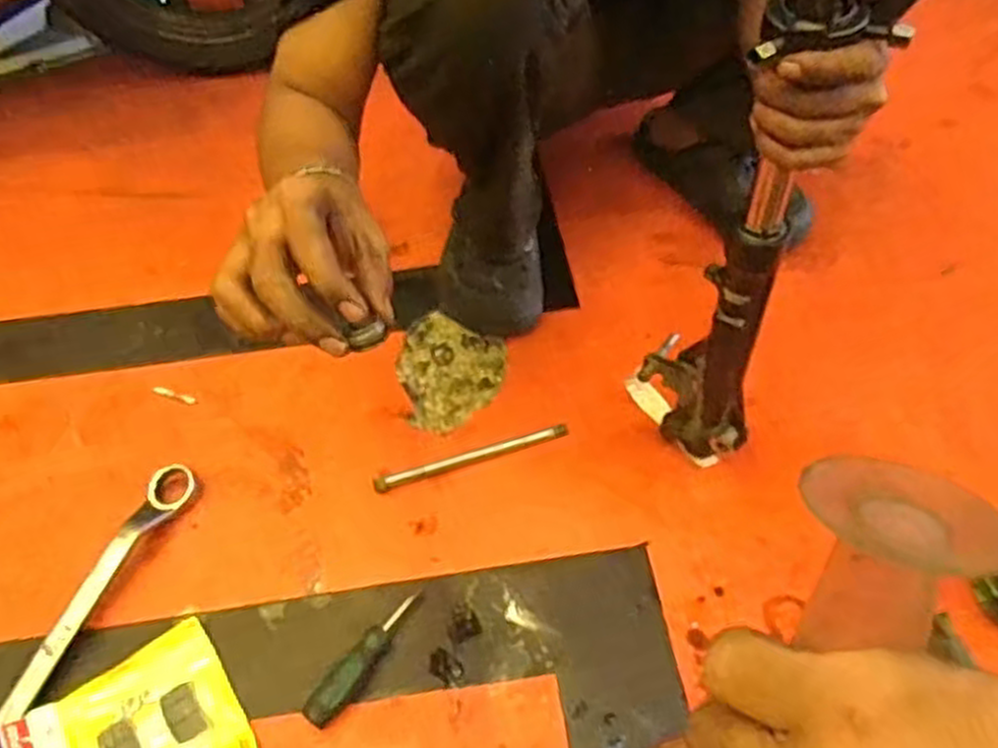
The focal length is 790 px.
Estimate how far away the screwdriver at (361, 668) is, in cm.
65.6
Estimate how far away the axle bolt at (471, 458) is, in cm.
78.1
